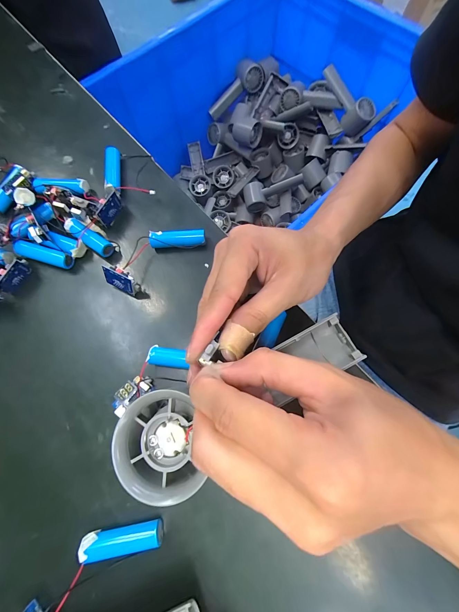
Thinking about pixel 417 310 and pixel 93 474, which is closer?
pixel 93 474

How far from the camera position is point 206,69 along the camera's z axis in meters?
0.564

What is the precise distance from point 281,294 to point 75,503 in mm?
206

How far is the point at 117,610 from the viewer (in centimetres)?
16.5

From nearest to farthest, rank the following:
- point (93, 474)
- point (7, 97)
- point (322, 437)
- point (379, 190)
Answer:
point (322, 437)
point (93, 474)
point (379, 190)
point (7, 97)

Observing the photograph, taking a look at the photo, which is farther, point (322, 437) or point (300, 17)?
point (300, 17)

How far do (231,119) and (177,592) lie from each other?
0.829 meters

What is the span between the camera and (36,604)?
156 mm

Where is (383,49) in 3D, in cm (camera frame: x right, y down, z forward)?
(31.9, -53.2, 52.5)

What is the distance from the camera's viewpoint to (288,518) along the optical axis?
0.089 m

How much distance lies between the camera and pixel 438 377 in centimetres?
30.5

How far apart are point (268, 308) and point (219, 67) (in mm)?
698

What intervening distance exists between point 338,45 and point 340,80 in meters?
0.063

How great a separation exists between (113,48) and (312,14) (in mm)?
487

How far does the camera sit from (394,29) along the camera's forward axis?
0.501 m

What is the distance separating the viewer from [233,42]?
56.7 cm

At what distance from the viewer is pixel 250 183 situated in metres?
0.652

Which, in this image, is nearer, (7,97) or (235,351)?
(235,351)

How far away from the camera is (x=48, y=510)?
0.587ft

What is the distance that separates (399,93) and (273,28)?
0.347 metres

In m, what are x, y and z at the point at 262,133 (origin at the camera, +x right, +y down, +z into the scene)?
(0.082, -0.431, 0.633)

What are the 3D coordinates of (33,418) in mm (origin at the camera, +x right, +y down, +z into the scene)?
(-154, 88, 198)

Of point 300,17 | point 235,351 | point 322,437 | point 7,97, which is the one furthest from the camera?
point 300,17
